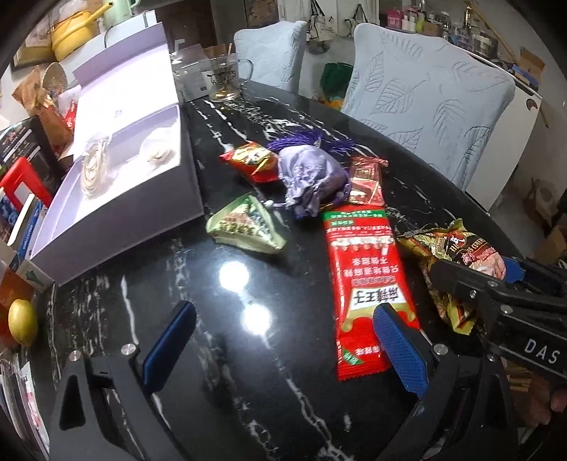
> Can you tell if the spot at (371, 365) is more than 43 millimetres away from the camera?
Yep.
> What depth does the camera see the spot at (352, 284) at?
The depth of the spot at (352, 284) is 133 millimetres.
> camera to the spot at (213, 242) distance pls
From the lens, the spot at (213, 242) is about 175 millimetres away.
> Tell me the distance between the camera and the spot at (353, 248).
The camera's distance to the spot at (353, 248) comes out to 148 millimetres.
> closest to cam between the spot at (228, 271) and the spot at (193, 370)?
Out of the spot at (228, 271) and the spot at (193, 370), closest to the camera is the spot at (193, 370).
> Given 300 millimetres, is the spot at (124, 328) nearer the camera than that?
Yep.
